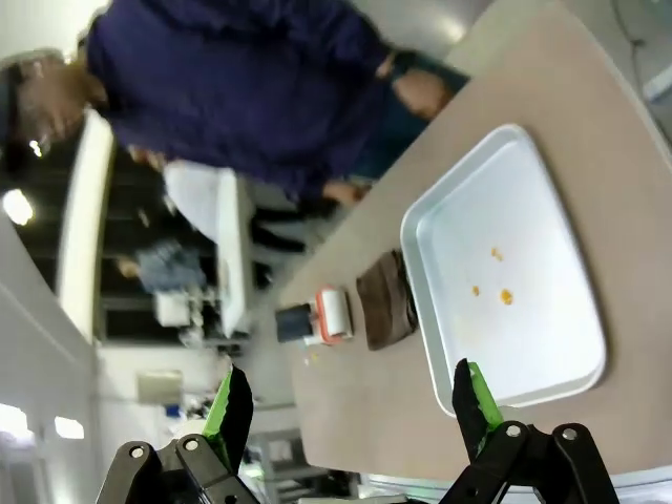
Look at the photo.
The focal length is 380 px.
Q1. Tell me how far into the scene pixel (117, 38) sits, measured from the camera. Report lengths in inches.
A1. approximately 21.6 in

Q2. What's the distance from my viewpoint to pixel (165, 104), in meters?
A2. approximately 0.662 m

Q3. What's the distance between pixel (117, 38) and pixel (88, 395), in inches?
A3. approximately 217.4 in

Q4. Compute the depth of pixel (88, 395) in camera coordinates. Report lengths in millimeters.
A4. approximately 4441 mm

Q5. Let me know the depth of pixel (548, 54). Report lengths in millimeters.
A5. approximately 405 mm

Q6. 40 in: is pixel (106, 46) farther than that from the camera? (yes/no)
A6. no

